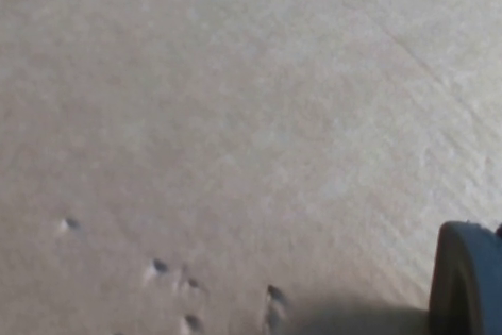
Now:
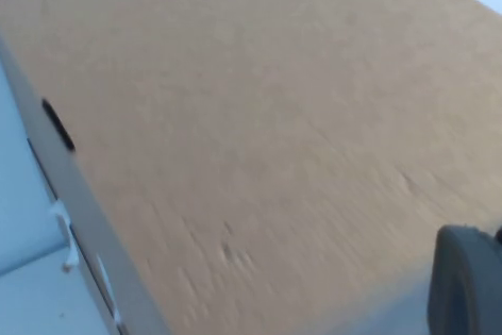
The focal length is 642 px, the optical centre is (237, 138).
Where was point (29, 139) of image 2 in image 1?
out of view
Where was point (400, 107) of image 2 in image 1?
out of view
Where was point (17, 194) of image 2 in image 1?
out of view
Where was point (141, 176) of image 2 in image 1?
[21, 113]
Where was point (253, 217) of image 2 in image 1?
[321, 252]
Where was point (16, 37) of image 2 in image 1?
out of view
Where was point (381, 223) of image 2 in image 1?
out of view
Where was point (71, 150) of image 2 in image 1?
out of view
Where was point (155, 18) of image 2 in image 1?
out of view
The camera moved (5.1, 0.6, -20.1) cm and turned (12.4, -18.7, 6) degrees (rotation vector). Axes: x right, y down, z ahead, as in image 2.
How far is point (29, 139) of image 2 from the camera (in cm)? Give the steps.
Same point in image 1: out of view, so can't triangulate
Depth by eye ~ 53.6 cm
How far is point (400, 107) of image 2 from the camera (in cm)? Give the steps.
Same point in image 1: out of view, so can't triangulate
Depth by eye ~ 36.1 cm
